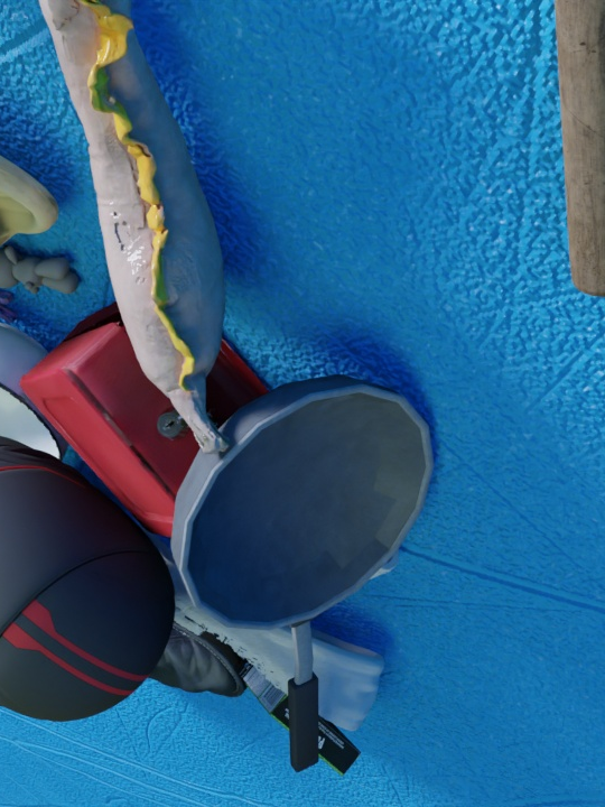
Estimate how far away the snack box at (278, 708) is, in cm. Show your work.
Edge pixels: (243, 668), (352, 764)
Real span across the view ≈ 12.7 cm
Span in the image = √((352 − 243)² + (764 − 668)²) = 145 px
Focal length ≈ 1030 px
Distance = focal length × real span / span in the image = 1030 × 12.7 / 145 = 90.2 cm
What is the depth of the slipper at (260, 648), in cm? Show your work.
Edge pixels: (151, 536), (383, 663)
Real span across the view ≈ 22.0 cm
Span in the image = √((383 − 151)² + (663 − 536)²) = 264 px
Distance = focal length × real span / span in the image = 1030 × 22.0 / 264 = 85.8 cm
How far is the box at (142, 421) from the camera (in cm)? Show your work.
Edge pixels: (22, 378), (171, 529)
Real span across the view ≈ 14.6 cm
Span in the image = √((171 − 22)² + (529 − 378)²) = 212 px
Distance = focal length × real span / span in the image = 1030 × 14.6 / 212 = 70.9 cm
